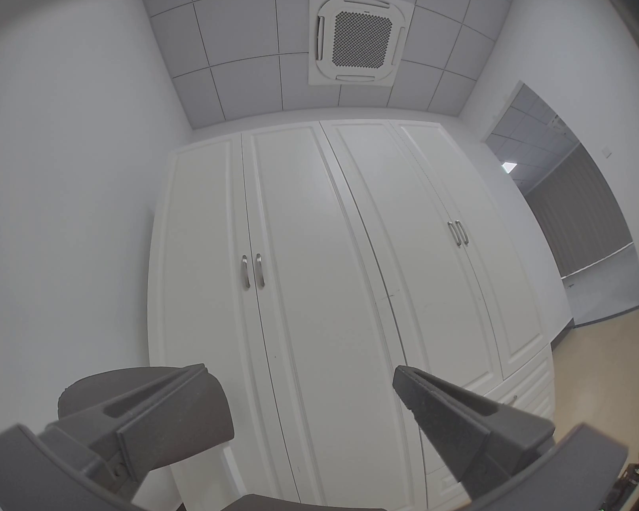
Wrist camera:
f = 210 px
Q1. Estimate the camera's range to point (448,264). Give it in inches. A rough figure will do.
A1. 27 in

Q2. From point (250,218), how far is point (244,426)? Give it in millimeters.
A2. 666 mm

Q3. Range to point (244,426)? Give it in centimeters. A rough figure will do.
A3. 44 cm

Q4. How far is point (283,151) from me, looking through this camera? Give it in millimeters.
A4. 844 mm

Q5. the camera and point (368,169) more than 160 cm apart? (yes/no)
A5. no

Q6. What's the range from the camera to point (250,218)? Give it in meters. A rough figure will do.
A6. 0.69 m

